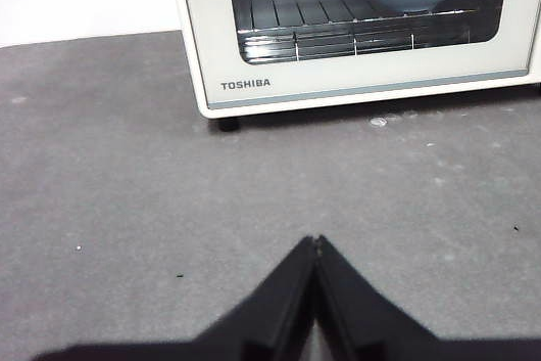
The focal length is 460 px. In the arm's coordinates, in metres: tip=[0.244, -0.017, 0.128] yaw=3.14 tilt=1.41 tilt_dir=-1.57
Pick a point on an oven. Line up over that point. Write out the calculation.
Oven: at (378, 63)
Going straight down, the gripper lands: below the image
Error right in the image: about 0.052 m
Error up in the image: about 0.291 m
Image right, in the arm's axes = (cos(yaw), sin(yaw)) = (cos(3.14), sin(3.14)) = (-1.000, 0.002)
Image up, in the arm's axes = (-sin(yaw), cos(yaw)) = (-0.002, -1.000)
Move = error right * image right + error up * image up = 0.052 * (-1.000, 0.002) + 0.291 * (-0.002, -1.000) = (-0.053, -0.291) m
New position = tip + move = (0.244, -0.017) + (-0.053, -0.291) = (0.191, -0.308) m
Distance to move = sqrt((-0.053)^2 + (-0.291)^2) = 0.296 m
Lined up before the move (within 0.02 m)? 0.296 >= 0.02, so no
